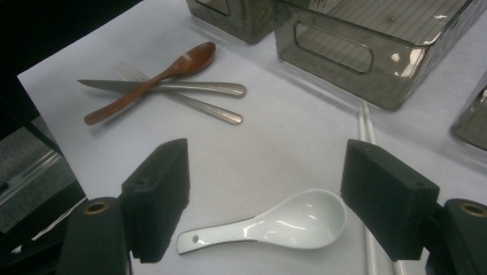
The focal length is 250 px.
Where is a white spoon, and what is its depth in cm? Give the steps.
Position in the image: (301, 225)
Edge pixels: (184, 232), (346, 215)
Apparent size = √((346 − 184)² + (232 − 215)²) = 163 px
Actual size ≈ 12.4 cm
Depth = focal length × actual size / apparent size = 250 × 12.4 / 163 = 19.0 cm
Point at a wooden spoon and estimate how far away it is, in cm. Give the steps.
Position in the image: (195, 60)
Edge pixels: (93, 124), (215, 48)
Apparent size = √((215 − 93)² + (124 − 48)²) = 144 px
Actual size ≈ 17.4 cm
Depth = focal length × actual size / apparent size = 250 × 17.4 / 144 = 30.2 cm
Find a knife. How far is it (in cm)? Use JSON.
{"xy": [232, 88], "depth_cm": 29.0}
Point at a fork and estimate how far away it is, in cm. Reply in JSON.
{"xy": [129, 72], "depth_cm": 34.7}
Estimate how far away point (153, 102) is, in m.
0.308
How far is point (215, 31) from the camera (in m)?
0.366
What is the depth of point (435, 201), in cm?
6.6
